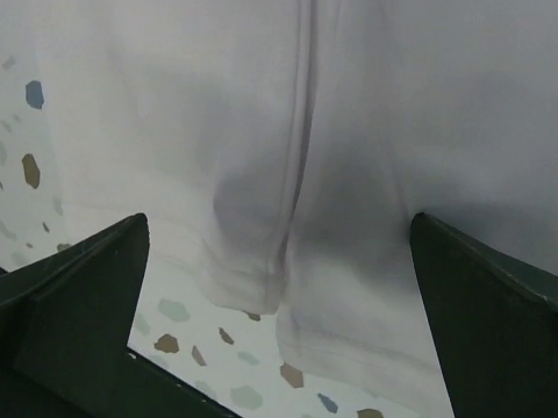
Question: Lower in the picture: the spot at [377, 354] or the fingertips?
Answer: The spot at [377, 354].

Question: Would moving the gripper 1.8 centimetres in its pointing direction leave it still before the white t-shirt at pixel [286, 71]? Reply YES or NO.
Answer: YES.

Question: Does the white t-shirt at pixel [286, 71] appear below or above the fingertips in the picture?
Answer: Above.

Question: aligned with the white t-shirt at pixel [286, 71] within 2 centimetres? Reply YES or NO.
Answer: NO.

